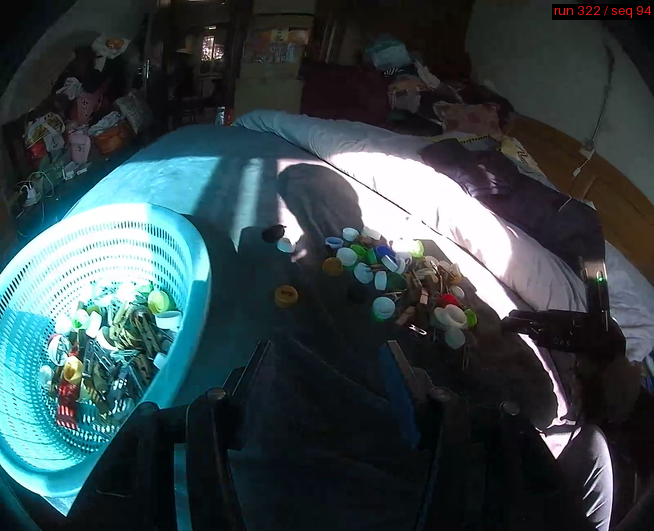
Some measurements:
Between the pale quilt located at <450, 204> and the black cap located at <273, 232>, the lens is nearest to the black cap.
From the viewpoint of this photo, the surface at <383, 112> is 140.3 centimeters away.
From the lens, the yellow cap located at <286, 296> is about 31.8 centimeters away.
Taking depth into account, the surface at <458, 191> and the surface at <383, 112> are 127.1 centimeters apart.
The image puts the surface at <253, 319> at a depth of 29.6 centimeters.
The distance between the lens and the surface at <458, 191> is 53.2 centimeters.
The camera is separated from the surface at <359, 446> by 20.7 centimeters.
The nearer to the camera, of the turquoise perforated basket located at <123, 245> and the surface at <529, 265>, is the turquoise perforated basket located at <123, 245>.
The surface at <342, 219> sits 51.7 centimeters from the camera.
